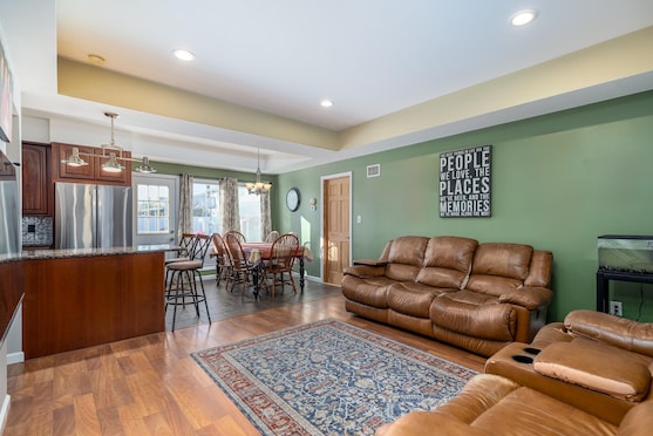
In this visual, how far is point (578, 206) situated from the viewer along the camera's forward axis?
3.02 m

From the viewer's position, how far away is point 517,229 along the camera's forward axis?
347 centimetres

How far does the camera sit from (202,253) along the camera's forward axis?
5.66 m

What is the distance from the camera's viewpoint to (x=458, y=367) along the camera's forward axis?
2515 mm

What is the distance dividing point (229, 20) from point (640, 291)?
4125mm

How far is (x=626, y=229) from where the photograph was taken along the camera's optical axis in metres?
2.73

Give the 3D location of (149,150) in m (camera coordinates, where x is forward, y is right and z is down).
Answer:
(5.80, -3.10, -1.18)

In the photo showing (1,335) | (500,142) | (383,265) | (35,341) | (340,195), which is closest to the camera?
(1,335)

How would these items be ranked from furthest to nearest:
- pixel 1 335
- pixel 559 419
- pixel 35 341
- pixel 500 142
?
pixel 500 142, pixel 35 341, pixel 1 335, pixel 559 419

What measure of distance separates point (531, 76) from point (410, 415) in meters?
3.22

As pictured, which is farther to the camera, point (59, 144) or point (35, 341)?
point (59, 144)

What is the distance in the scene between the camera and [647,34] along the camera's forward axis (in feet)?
7.44

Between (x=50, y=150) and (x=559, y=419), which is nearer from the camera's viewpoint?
(x=559, y=419)

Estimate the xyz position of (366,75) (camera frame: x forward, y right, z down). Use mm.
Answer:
(3153, 412, -1420)

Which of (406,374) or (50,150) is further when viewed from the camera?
(50,150)

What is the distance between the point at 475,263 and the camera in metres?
3.49

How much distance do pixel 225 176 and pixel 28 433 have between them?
5.73 m

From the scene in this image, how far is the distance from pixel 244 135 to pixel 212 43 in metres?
1.61

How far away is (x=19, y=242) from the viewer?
6.57 feet

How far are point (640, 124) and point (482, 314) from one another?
2.23m

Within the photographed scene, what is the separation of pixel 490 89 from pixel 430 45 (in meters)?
1.03

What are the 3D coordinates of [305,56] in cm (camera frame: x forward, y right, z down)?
(282, -17, -142)

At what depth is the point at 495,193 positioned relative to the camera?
3670mm
